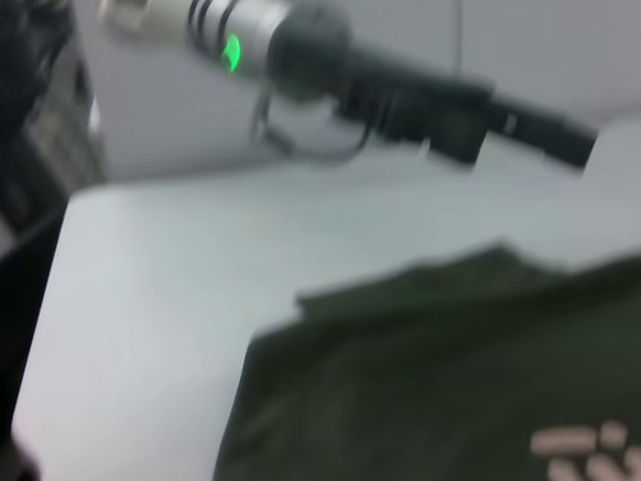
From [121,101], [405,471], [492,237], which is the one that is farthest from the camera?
[121,101]

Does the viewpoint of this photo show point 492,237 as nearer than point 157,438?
No

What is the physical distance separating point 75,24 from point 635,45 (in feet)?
2.006

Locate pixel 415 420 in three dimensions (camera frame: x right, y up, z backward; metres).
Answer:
(0.054, -0.103, -0.444)

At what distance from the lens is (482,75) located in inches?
34.53

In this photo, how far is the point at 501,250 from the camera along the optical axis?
0.618 m

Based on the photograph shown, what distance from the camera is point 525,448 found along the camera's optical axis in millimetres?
417

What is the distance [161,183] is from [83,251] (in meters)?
0.154

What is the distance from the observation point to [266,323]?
0.563 meters

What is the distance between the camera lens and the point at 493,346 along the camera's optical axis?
501 millimetres

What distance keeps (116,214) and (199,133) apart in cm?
15.0

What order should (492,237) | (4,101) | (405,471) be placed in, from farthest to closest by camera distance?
1. (4,101)
2. (492,237)
3. (405,471)

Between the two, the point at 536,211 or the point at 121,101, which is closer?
the point at 536,211

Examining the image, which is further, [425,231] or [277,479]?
[425,231]

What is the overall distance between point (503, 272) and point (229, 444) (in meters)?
0.258

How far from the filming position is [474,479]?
15.76 inches

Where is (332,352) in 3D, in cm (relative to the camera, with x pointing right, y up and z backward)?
(0.8, -7.3, -50.5)

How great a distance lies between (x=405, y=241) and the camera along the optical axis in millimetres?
657

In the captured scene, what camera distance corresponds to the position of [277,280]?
616mm

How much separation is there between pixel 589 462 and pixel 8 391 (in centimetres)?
52.5

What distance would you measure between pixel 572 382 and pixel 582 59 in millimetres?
531

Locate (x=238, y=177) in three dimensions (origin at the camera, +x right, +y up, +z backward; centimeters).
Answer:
(-8.7, 6.6, -81.9)

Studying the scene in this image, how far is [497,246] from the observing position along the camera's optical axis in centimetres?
62.6
